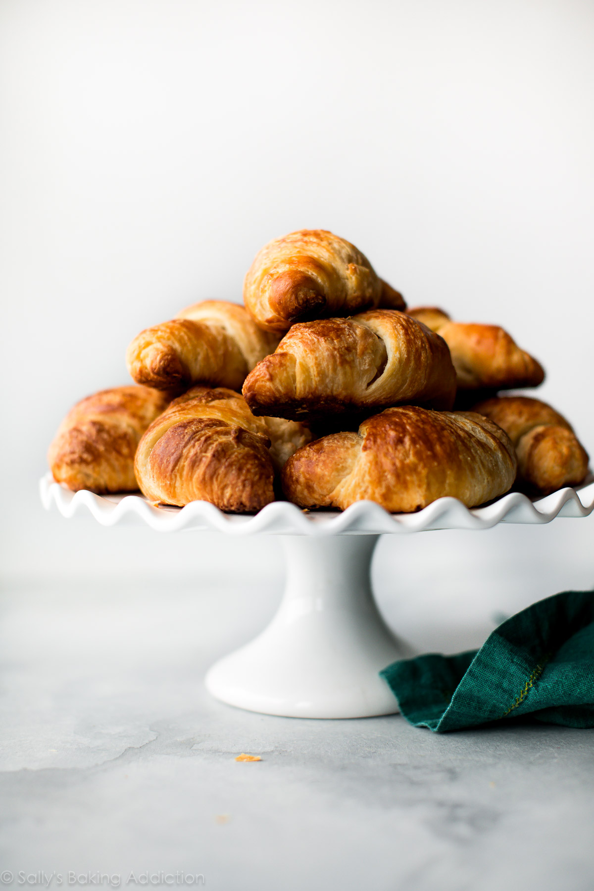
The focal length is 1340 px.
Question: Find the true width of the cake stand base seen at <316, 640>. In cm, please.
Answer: about 11.2 cm

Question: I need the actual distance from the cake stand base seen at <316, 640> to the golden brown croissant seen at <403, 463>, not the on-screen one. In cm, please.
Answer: about 15.3 cm

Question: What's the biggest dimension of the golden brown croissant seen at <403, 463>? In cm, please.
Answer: about 11.0 cm

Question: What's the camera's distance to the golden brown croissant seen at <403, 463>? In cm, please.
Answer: about 62.6 cm

